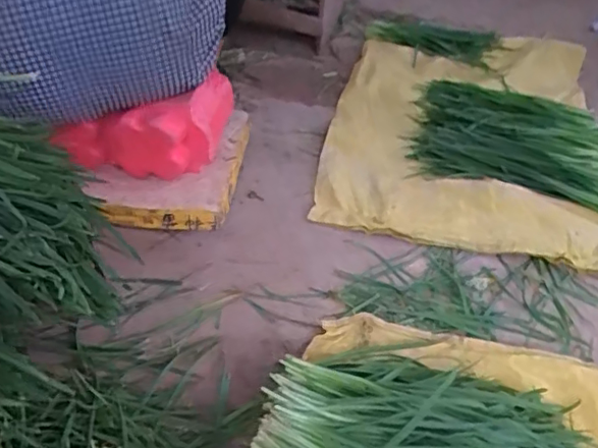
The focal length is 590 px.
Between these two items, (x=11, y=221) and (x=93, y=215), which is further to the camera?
(x=93, y=215)

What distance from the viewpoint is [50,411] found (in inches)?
26.51

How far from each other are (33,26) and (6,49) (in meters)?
0.05

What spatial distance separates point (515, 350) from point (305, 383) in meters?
0.34

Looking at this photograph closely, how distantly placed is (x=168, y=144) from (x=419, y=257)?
1.464ft

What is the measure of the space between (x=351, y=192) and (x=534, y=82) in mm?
697

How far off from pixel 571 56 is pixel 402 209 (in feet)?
2.55

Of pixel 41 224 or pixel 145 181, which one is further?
pixel 145 181

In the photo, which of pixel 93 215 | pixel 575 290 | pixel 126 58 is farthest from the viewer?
pixel 575 290

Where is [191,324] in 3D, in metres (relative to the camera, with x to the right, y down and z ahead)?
(-0.151, 0.140, 0.823)

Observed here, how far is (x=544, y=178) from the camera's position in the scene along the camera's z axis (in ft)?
3.76

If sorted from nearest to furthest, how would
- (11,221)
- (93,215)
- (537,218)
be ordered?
(11,221) < (93,215) < (537,218)

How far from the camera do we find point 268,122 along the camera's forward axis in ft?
4.09

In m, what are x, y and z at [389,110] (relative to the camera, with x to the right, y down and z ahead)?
(0.200, -0.252, 1.324)

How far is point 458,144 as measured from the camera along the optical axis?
1.20 m

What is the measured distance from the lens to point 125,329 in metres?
0.81

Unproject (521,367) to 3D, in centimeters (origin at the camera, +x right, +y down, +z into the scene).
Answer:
(30.0, 19.4, 81.6)

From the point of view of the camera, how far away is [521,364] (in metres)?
0.82

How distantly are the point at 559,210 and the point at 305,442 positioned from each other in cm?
71.9

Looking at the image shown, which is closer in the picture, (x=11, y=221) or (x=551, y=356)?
(x=11, y=221)

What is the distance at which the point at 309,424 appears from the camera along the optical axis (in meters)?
0.62

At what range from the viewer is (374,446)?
0.61m

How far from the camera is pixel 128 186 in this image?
0.97 meters
